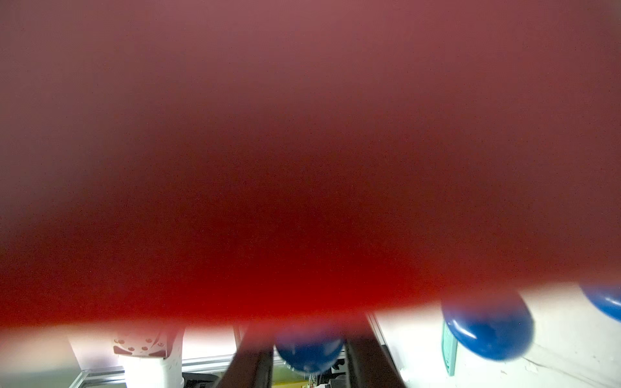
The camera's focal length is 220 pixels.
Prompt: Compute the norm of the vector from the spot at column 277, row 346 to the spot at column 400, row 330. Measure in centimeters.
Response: 41.8

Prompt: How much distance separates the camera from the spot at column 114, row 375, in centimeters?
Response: 73.0

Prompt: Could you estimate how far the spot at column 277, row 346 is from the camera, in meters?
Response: 0.102

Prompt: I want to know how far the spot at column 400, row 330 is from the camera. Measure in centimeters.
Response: 42.2

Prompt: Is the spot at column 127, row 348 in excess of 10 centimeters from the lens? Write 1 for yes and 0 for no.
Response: 1

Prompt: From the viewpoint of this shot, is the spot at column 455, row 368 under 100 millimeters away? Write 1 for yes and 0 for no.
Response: 0

